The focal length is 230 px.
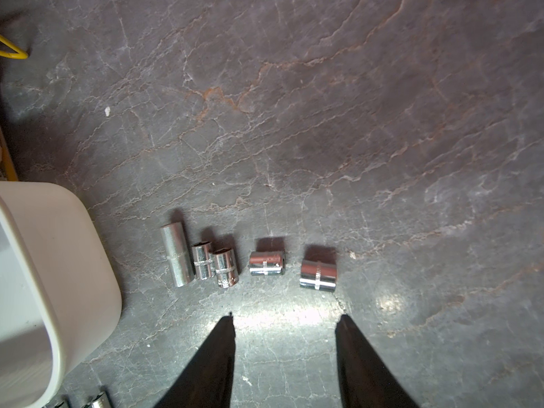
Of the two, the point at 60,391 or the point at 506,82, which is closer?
the point at 506,82

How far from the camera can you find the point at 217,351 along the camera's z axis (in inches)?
3.00

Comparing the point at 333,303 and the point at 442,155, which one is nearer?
the point at 442,155

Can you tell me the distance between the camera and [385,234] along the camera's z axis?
166 mm

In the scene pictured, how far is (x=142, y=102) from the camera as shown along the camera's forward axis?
0.195m

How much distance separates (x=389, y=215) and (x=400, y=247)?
2.3 cm

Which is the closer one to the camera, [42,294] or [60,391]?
[42,294]

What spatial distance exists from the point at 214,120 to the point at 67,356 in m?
0.185

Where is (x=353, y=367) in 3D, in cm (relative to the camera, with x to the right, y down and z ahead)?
(2.6, 4.9, 7.3)

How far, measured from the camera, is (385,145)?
0.159m

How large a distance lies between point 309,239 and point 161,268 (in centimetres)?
13.5

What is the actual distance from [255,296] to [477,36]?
0.763 feet

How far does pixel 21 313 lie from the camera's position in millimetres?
251

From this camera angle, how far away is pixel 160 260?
209 millimetres

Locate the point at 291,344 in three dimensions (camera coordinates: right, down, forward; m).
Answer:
(0.017, 0.109, 0.192)

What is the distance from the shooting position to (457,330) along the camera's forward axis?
162 millimetres

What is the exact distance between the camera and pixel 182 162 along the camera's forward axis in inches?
7.63

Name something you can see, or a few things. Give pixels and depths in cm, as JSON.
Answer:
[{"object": "box", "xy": [66, 264], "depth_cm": 18.0}]
